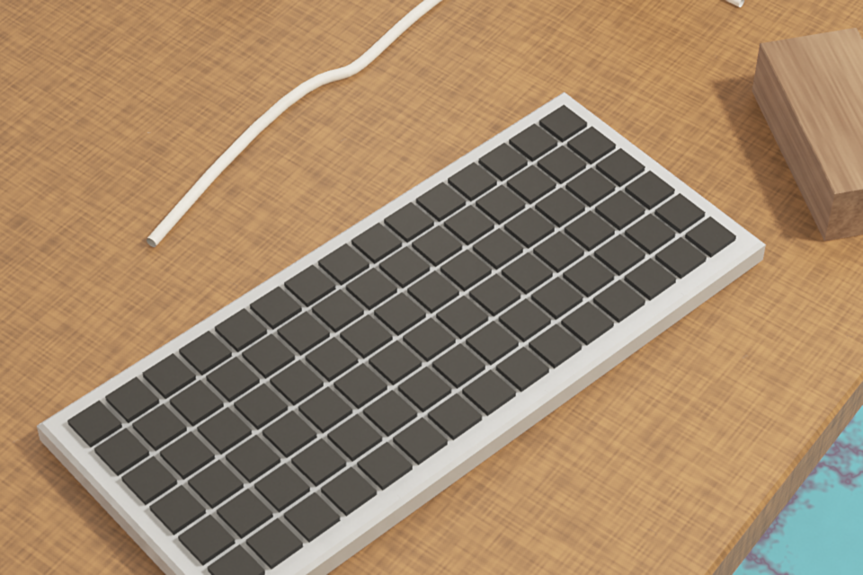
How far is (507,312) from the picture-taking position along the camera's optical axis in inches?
35.20

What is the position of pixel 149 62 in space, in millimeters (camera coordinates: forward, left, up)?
(1021, 138, 111)

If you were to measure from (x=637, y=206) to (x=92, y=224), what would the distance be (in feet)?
0.815

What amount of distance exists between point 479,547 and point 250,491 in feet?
0.310

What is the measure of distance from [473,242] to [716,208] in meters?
0.112

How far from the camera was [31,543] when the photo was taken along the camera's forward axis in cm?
83.7

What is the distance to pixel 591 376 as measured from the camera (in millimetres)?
884

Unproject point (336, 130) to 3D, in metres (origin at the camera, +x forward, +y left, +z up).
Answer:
(0.990, 0.045, 0.075)

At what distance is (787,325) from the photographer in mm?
911

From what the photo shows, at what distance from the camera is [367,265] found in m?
0.912

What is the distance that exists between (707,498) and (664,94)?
237 mm

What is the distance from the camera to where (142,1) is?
105.1cm

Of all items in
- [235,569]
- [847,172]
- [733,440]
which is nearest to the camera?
[235,569]

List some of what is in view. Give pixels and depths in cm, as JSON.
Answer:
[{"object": "block", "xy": [818, 121], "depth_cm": 94.8}]

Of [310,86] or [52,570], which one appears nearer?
[52,570]

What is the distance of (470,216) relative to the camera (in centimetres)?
93.0

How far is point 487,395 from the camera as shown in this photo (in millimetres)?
864

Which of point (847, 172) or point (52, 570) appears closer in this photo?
point (52, 570)
